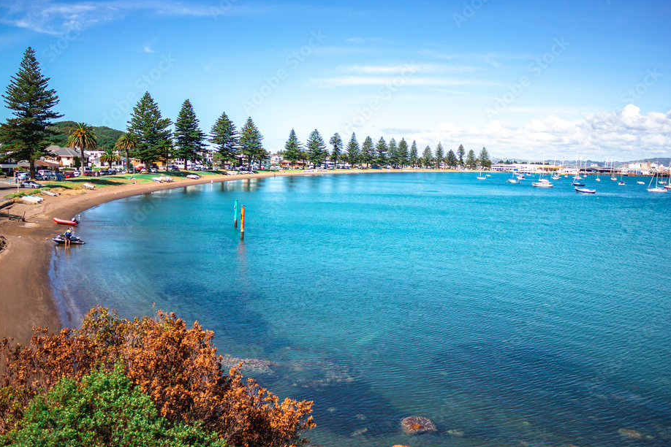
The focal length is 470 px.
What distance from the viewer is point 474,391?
52.0ft

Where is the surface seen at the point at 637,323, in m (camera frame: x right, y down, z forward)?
(14.70, 4.90, 23.33)

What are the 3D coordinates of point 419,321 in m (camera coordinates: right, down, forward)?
(3.96, 4.62, 22.30)

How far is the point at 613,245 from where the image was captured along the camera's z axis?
4708 cm

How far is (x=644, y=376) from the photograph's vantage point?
694 inches

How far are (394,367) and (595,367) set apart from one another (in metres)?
7.78

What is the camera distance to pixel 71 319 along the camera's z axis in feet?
64.0

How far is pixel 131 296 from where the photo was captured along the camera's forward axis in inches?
931

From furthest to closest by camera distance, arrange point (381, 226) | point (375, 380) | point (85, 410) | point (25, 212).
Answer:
point (381, 226)
point (25, 212)
point (375, 380)
point (85, 410)

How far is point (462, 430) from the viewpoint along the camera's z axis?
13701mm

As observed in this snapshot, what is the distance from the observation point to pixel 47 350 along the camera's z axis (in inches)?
359

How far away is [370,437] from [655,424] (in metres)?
8.80

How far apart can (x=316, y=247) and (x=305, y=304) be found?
16616 millimetres

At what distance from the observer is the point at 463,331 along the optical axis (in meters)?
21.2

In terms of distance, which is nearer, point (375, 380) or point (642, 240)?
point (375, 380)

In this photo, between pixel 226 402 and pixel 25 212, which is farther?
pixel 25 212

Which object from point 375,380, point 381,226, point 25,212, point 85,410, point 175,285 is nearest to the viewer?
point 85,410

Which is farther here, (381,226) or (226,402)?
(381,226)

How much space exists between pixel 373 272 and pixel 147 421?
2505cm

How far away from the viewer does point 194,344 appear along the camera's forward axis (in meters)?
9.50

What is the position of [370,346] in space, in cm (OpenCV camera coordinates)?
(140, 497, 1911)

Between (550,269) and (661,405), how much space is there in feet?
66.5

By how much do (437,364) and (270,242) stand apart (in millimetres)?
26457
